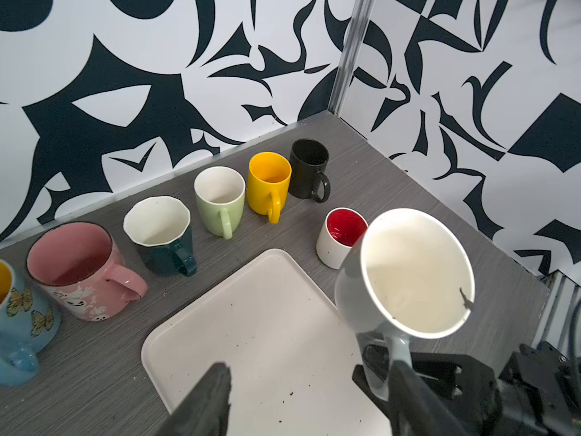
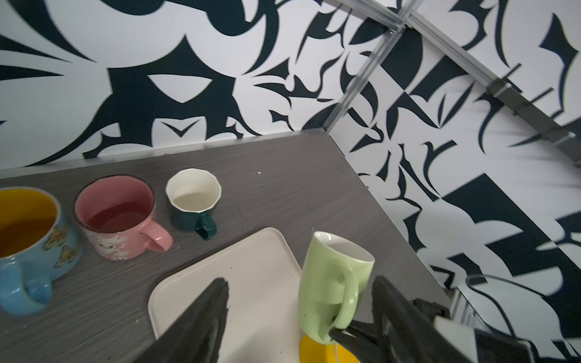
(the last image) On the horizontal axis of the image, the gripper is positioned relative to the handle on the right.
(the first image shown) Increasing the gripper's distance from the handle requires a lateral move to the right.
